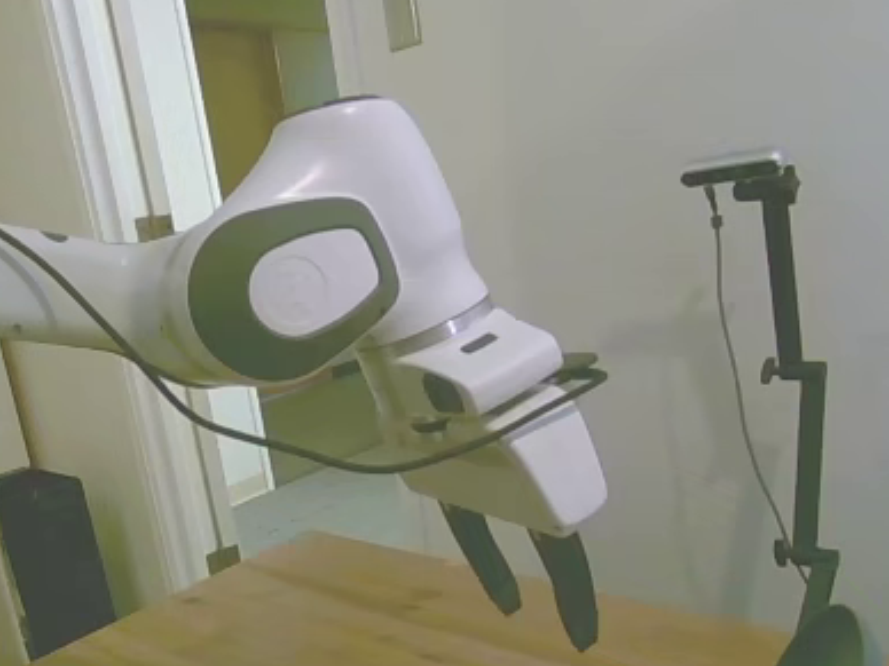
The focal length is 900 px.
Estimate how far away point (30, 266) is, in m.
0.488
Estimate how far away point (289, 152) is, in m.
0.468
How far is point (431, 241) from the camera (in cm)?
49.3
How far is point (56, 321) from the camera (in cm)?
49.9
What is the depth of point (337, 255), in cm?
45.0
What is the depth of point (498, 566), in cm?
63.0
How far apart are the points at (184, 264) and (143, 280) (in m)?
0.082
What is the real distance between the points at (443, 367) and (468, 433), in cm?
5.8
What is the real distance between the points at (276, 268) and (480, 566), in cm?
28.0
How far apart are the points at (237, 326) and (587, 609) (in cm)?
27.6
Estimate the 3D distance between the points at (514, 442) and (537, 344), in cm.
5.6
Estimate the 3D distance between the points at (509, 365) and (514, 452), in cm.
4.6
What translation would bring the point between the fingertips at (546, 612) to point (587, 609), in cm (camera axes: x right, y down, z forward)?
2.0, -1.1, -4.6
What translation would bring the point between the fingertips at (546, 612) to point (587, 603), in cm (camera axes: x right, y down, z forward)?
2.0, -1.5, -4.8
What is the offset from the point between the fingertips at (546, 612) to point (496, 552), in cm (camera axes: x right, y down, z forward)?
-3.2, -3.6, 2.5
